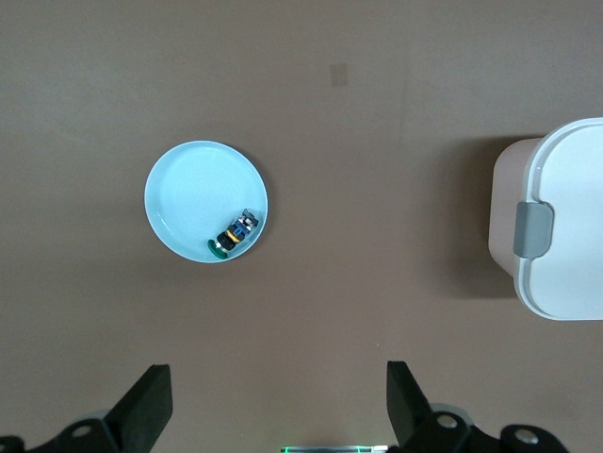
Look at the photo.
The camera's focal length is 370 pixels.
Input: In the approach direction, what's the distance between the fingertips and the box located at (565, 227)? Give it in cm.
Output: 24.8 cm.
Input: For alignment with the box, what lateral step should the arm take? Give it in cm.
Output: 30.3 cm right.
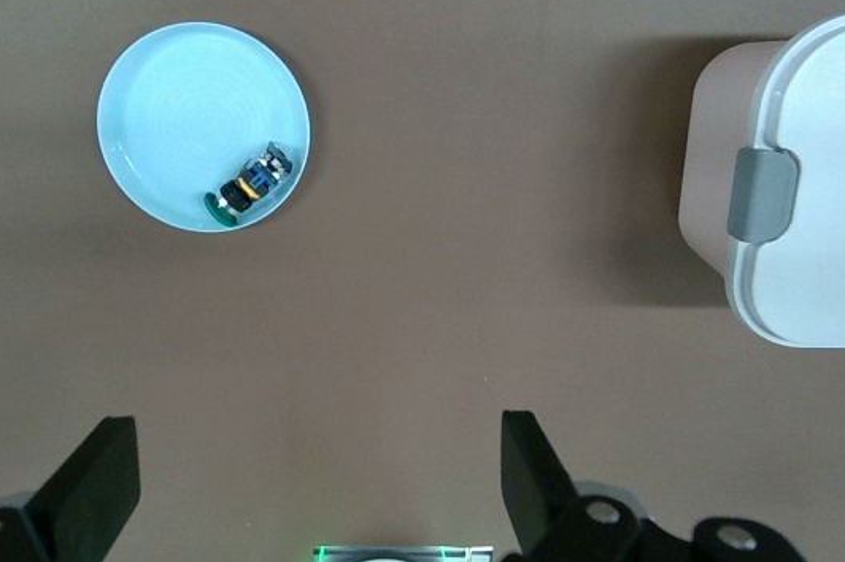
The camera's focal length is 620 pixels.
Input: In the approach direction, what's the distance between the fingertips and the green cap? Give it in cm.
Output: 37.1 cm.
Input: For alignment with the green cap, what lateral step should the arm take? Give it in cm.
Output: 8.3 cm left.
